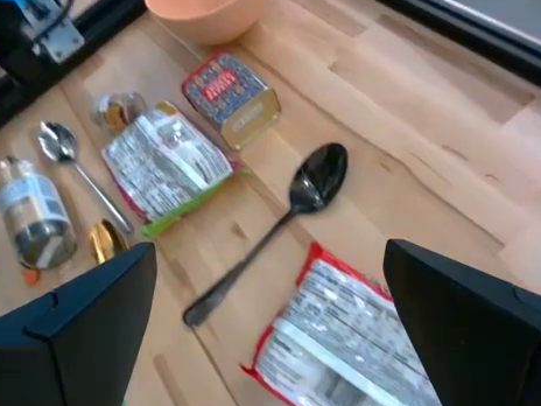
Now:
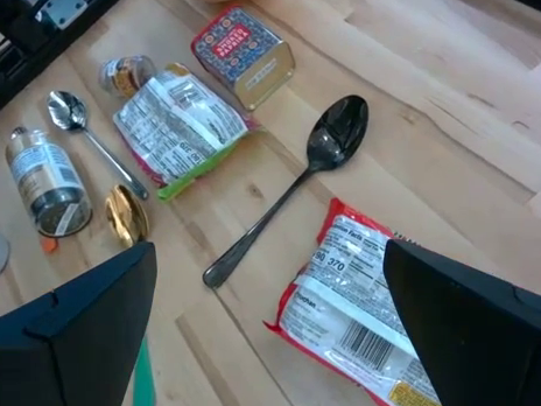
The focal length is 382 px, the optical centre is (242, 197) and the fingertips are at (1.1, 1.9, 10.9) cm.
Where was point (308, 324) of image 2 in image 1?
[283, 369]
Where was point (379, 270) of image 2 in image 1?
[354, 315]
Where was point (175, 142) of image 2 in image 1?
[161, 180]
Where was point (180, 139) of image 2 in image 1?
[166, 177]
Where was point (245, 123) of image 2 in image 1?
[230, 163]
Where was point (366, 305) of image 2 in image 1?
[341, 352]
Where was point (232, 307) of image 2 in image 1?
[210, 347]
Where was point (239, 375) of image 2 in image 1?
out of view
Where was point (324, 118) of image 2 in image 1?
[306, 165]
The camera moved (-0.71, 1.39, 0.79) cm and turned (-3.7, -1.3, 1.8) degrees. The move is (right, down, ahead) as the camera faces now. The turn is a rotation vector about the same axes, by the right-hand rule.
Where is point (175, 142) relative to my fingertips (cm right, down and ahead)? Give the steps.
Match in image 1: (161, 180)
Lens distortion: small
Corrected for the turn = (161, 180) rotated by (3.7, 1.3, -1.8) degrees = (169, 158)
Disparity in y = 158 - 142 = 16 px
Pixels from centre = 158 - 197 = -39 px
Depth = (focal length · move down - pixels from centre · move ahead) / disparity = (382 · 1.39 - (-39) · 0.79) / 16 = (530.98 - (-30.81)) / 16 = 561.79 / 16 = 35.1 cm
Right of the camera = (x - centre x) · depth / focal length = (175 - 242) · 35.1 / 382 = -6.2 cm
Down from the camera = (y - centre y) · depth / focal length = (142 - 197) · 35.1 / 382 = -5.1 cm
From the fingertips = (right, down, depth) - fingertips = (-6.2, -5.1, 35.1) - (1.1, 1.9, 10.9) = (-7.3, -7.0, 24.2) cm
Would the fingertips close on that exact spot? no
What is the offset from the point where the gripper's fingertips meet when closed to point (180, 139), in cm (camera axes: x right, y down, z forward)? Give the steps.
Match in image 1: (166, 177)
Lens distortion: small
Corrected for the turn = (166, 177) rotated by (3.7, 1.3, -1.8) degrees = (174, 155)
Disparity in y = 155 - 139 = 16 px
Pixels from centre = 155 - 197 = -42 px
Depth = (focal length · move down - pixels from centre · move ahead) / disparity = (382 · 1.39 - (-42) · 0.79) / 16 = (530.98 - (-33.18)) / 16 = 564.16 / 16 = 35.3 cm
Right of the camera = (x - centre x) · depth / focal length = (180 - 242) · 35.3 / 382 = -5.7 cm
Down from the camera = (y - centre y) · depth / focal length = (139 - 197) · 35.3 / 382 = -5.4 cm
From the fingertips = (right, down, depth) - fingertips = (-5.7, -5.4, 35.3) - (1.1, 1.9, 10.9) = (-6.8, -7.3, 24.4) cm
Would the fingertips close on that exact spot? no
